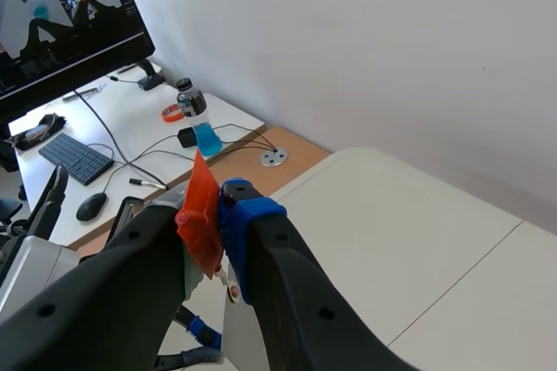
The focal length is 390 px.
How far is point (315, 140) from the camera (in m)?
1.001
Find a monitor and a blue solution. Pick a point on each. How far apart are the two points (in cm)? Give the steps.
Monitor: at (36, 33), depth ≈ 116.1 cm
Blue solution: at (209, 144), depth ≈ 107.4 cm
Offset in the image plane ≈ 64.7 cm
Depth offset = 116.1 − 107.4 = 8.7 cm
Total distance = √(offset in the image plane² + depth offset²) = √(64.7² + 8.7²) = 65.3 cm
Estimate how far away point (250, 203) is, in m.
0.109
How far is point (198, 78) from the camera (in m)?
1.436
